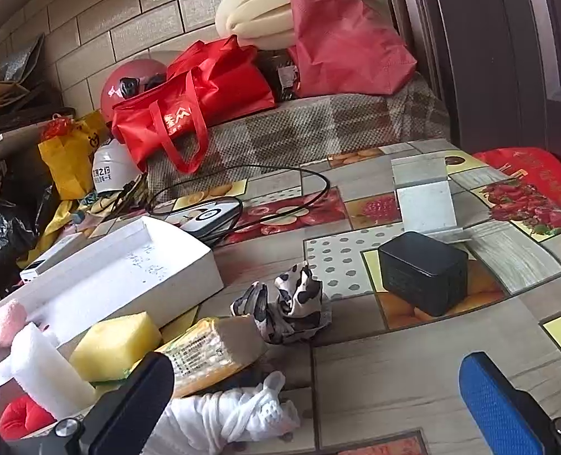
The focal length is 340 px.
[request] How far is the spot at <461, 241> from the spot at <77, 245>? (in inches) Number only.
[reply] 24.6
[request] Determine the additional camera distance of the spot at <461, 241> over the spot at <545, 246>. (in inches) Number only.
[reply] 2.4
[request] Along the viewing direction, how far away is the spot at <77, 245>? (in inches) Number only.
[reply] 22.4
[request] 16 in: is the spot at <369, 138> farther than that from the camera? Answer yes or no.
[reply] yes
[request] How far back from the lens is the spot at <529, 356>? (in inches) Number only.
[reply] 6.0
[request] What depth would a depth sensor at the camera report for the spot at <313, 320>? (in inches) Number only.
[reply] 8.8
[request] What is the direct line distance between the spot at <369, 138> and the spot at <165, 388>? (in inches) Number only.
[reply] 27.1
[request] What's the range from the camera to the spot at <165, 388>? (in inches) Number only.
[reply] 3.9
